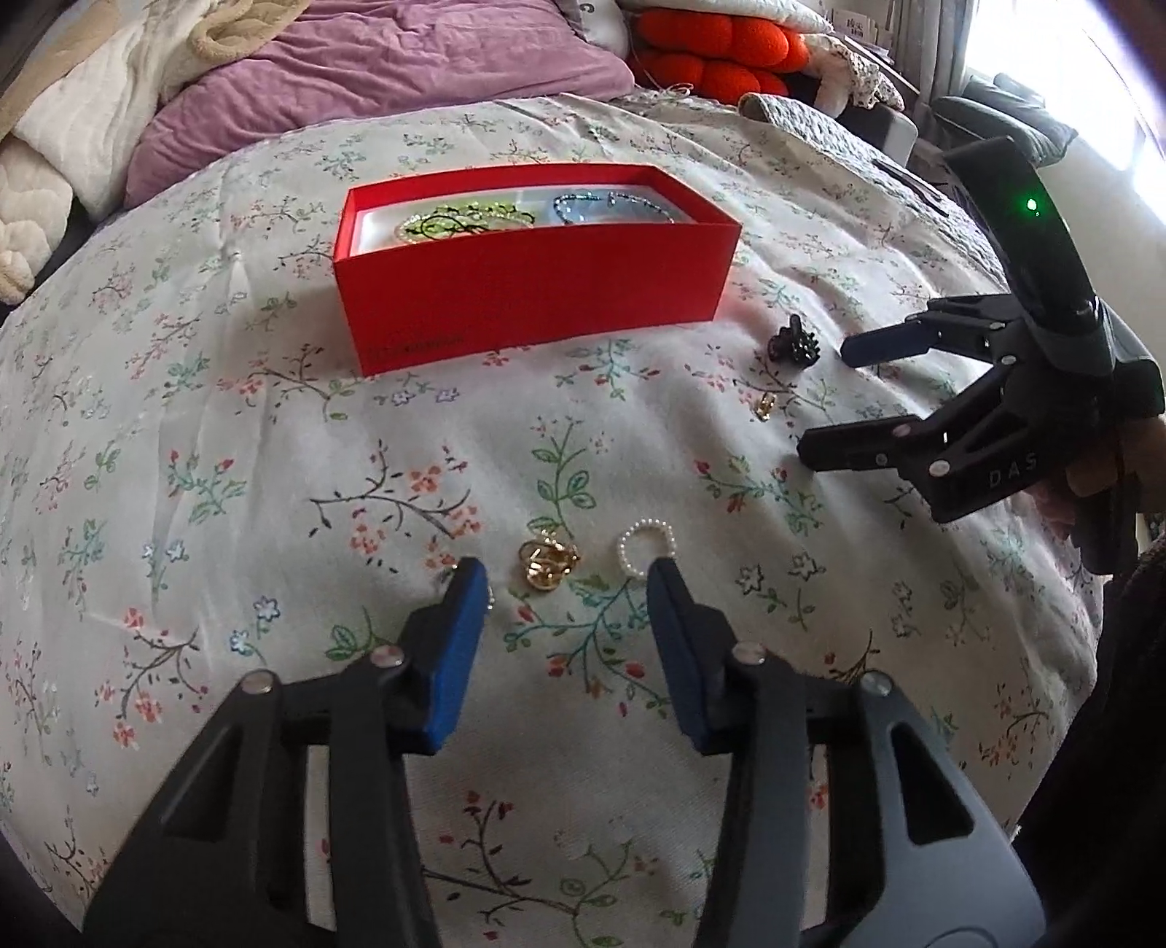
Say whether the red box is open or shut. Open
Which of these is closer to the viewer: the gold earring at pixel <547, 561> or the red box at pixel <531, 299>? gold earring
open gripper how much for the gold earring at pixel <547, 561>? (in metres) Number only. 0.016
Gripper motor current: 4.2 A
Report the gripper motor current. 4.2 A
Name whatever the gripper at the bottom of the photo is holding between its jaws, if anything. Nothing
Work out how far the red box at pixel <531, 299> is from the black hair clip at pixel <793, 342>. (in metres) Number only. 0.122
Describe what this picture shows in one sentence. Two black grippers are over a bed with a floral cover, where small pieces of jewelry and a dark clip-like object lie near an open red box with bracelets in it.
